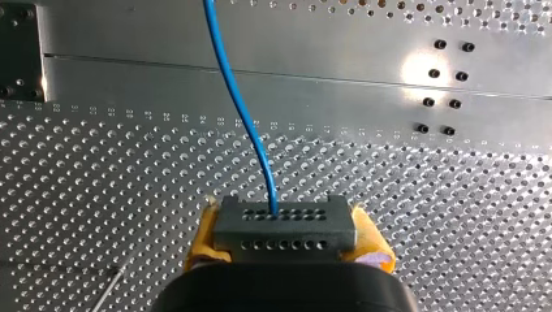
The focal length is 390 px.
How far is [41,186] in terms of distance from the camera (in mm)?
459

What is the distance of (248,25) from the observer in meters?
0.41

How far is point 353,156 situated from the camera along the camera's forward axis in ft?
1.48

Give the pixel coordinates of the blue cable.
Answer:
(244, 111)

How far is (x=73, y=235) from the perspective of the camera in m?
0.48

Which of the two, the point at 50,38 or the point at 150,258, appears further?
the point at 150,258

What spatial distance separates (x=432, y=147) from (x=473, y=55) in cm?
10.6

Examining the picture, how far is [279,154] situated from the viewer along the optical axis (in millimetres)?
451

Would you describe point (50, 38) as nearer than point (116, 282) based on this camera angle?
Yes

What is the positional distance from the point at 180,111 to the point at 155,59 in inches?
2.34

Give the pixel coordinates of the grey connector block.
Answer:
(287, 228)

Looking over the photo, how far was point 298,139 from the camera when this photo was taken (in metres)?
0.45

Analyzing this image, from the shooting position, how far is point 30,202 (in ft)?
1.53

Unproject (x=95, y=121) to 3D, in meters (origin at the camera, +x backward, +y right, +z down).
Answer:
(-0.437, -0.202, -0.050)

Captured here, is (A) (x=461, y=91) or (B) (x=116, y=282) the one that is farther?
(B) (x=116, y=282)

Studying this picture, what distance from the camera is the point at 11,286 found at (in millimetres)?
502

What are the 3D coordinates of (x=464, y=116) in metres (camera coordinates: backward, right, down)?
(-0.438, 0.207, -0.056)

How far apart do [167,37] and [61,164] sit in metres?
0.19

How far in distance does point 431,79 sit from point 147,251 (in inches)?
15.30
